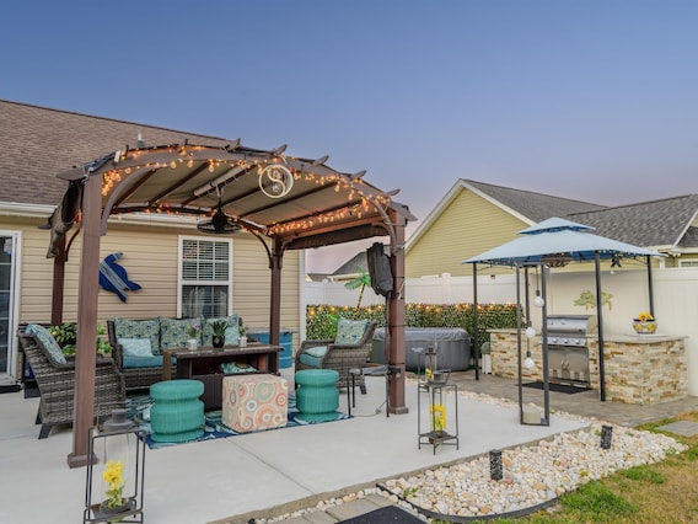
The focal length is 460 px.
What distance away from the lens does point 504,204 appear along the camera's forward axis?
13871 millimetres

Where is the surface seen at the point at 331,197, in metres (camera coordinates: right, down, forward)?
(-0.22, -0.78, 5.60)

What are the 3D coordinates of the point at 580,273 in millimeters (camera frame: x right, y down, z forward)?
(3894, 196, 7784)

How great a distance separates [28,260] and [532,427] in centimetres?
735

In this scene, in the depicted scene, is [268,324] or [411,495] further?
[268,324]

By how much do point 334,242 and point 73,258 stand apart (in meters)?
4.33

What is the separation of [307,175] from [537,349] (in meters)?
5.18

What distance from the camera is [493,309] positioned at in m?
9.39

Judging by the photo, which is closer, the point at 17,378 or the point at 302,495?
the point at 302,495

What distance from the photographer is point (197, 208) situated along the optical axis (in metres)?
7.00

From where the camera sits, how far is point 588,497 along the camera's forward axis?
123 inches

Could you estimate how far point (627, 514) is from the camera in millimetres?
2913

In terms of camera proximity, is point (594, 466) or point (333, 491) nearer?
point (333, 491)

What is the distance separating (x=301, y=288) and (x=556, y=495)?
6.79 m

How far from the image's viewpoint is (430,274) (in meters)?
16.1

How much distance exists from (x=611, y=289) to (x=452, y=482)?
545 centimetres

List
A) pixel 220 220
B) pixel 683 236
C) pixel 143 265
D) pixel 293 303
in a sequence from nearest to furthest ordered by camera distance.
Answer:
pixel 220 220 < pixel 143 265 < pixel 293 303 < pixel 683 236

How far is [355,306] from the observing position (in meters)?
11.8

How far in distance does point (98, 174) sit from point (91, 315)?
114cm

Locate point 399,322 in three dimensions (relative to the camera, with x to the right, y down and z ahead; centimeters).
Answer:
(59, 71, 537)

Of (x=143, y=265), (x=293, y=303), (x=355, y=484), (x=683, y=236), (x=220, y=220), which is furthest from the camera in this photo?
(x=683, y=236)

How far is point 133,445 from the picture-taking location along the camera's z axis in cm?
384

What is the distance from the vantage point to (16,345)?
680cm
